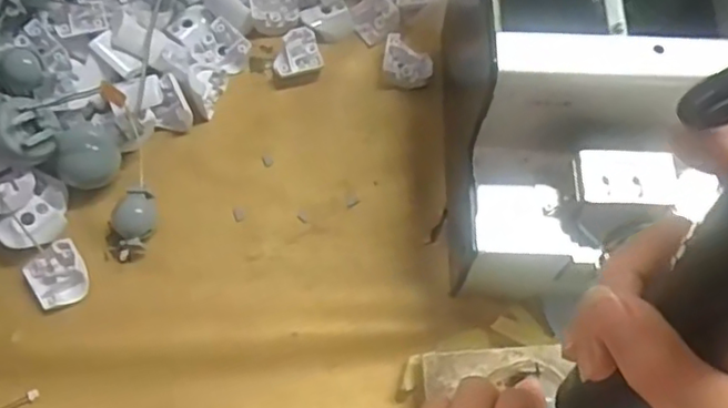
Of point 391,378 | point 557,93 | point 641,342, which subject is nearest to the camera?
point 641,342

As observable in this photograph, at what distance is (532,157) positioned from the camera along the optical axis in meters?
0.344

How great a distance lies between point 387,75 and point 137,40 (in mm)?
161

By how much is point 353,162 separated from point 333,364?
0.129 metres

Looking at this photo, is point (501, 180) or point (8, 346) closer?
point (501, 180)

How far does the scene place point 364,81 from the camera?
18.18 inches

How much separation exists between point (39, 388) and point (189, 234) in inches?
4.51

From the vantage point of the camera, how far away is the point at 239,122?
1.468 feet

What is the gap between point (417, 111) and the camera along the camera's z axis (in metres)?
0.449

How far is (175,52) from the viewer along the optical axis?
451mm

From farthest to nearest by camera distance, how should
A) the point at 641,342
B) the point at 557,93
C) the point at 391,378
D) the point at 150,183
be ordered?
the point at 150,183
the point at 391,378
the point at 557,93
the point at 641,342

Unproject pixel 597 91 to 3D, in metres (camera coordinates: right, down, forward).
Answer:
(0.100, -0.048, 0.297)

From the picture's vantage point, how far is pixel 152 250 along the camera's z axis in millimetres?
408

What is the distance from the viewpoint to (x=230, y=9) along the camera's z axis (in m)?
0.462

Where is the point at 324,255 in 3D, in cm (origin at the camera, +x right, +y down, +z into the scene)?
(-2.3, 3.0, 40.8)

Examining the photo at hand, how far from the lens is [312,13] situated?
47.7cm

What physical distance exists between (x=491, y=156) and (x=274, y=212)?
0.142 m

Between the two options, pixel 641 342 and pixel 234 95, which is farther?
pixel 234 95

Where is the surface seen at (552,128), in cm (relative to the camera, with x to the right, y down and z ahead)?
(9.0, -3.6, 33.1)

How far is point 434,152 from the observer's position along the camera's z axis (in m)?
0.435

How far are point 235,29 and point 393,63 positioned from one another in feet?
0.351

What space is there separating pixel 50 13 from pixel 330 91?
0.603 ft

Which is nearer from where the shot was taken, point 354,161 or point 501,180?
point 501,180
